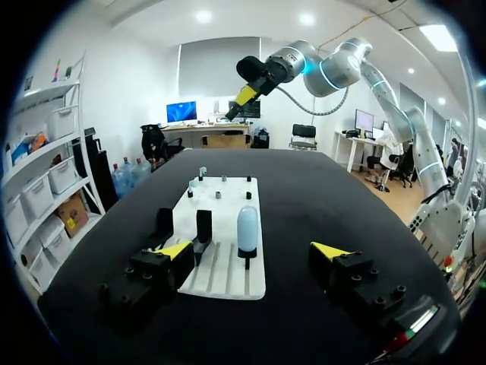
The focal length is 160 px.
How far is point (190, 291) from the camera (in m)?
0.14
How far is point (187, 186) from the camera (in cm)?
37.0
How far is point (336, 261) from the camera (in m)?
0.07
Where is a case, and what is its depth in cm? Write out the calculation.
Position in the image: (247, 228)
Endpoints: (237, 232), (257, 232)
Span in the image = 257 - 237 = 20 px
True span ≈ 2.2 cm
Depth = focal length * true span / span in the image = 160 * 2.2 / 20 = 17.6 cm
